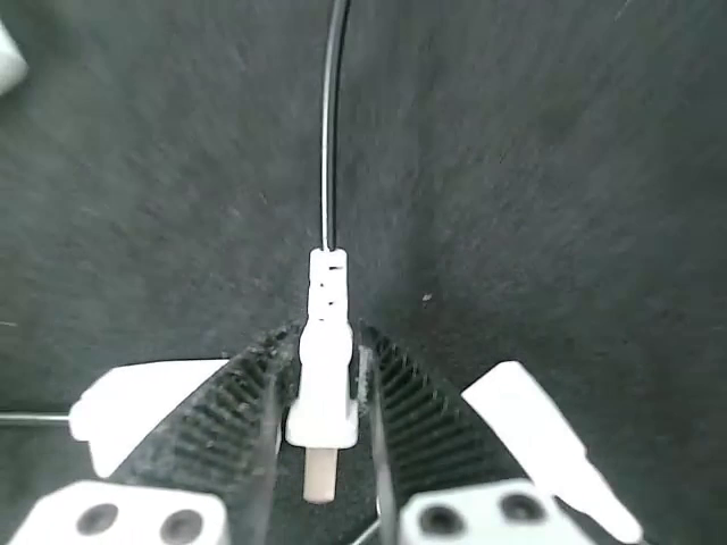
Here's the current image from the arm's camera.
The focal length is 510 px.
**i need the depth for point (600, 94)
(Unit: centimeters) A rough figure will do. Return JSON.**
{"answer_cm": 13}

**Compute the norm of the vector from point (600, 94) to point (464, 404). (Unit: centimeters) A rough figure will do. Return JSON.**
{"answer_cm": 9}

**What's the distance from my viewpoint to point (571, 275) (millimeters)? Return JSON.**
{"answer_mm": 140}

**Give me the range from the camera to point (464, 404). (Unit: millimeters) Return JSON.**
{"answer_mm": 100}

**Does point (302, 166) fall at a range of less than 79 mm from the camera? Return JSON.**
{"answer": false}

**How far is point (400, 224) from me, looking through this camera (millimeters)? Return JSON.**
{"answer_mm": 139}

